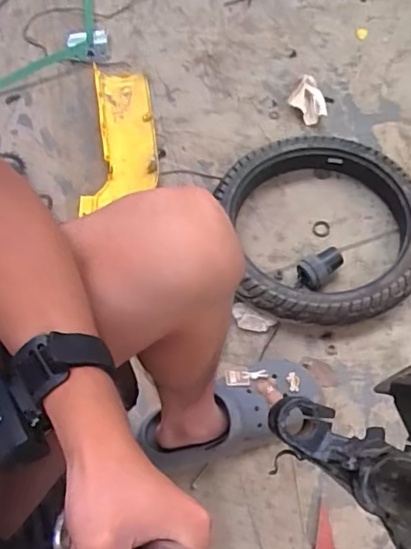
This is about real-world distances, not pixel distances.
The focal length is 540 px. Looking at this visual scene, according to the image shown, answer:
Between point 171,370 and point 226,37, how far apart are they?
825mm

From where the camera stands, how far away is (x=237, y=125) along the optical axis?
3.428ft

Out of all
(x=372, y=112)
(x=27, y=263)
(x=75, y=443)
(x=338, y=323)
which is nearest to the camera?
(x=75, y=443)

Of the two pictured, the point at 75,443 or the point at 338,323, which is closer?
the point at 75,443

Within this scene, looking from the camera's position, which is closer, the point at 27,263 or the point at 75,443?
the point at 75,443

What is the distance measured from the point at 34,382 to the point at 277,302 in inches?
20.31

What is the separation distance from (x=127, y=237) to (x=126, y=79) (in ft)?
2.556

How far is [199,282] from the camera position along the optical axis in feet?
1.368

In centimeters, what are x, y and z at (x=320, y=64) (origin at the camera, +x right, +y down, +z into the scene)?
(23.3, -40.7, 109.5)

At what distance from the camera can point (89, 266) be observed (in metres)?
0.404

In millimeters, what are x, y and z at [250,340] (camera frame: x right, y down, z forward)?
(75, 109, 840)

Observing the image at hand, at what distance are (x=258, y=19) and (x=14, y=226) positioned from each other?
95.6cm

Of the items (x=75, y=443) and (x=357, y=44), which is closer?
(x=75, y=443)

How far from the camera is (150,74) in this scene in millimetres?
1099

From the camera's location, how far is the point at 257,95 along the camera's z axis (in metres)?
1.065

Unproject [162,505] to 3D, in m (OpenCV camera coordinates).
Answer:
(-0.022, 0.125, 0.278)

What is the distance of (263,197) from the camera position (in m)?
0.959

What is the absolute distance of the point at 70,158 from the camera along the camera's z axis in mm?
1037

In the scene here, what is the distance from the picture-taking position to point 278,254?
91.0 centimetres

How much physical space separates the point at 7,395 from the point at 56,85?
876 mm

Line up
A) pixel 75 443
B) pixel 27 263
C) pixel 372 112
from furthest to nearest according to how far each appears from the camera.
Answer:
pixel 372 112
pixel 27 263
pixel 75 443

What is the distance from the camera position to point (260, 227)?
0.938 m

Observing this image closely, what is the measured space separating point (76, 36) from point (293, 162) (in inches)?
20.71
